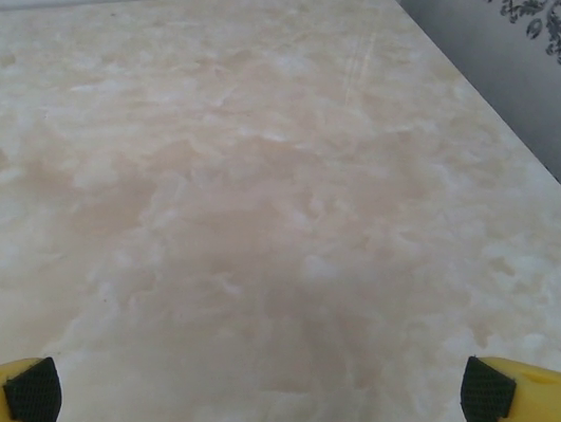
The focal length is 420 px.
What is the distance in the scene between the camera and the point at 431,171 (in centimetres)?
29.1

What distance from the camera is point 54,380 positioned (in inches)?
3.47

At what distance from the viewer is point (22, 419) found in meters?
0.077

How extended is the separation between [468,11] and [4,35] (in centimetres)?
41.4

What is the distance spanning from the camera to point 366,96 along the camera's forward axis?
0.338m

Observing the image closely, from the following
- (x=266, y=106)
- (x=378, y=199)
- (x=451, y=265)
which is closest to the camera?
(x=451, y=265)

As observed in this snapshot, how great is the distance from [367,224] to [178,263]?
115 mm

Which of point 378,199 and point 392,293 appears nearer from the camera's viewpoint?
point 392,293

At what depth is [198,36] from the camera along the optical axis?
0.374m

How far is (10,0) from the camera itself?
1.287 ft

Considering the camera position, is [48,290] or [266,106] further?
[266,106]

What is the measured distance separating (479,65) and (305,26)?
16.0 centimetres

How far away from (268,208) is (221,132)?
76 mm

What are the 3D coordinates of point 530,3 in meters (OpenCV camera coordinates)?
(0.193, -0.160, 0.332)

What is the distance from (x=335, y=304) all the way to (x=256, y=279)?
4.4cm

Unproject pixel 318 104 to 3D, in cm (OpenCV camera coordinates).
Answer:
(2.9, -8.3, 32.6)

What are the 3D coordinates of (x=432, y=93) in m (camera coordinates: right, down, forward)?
(0.125, -0.096, 0.349)

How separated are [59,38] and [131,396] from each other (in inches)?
12.47

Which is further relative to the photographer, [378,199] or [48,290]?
[378,199]

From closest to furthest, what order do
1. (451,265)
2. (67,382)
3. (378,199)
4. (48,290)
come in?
(67,382), (48,290), (451,265), (378,199)

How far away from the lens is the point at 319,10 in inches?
16.62

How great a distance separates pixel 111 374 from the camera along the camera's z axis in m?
0.188

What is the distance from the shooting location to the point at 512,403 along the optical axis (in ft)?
0.255
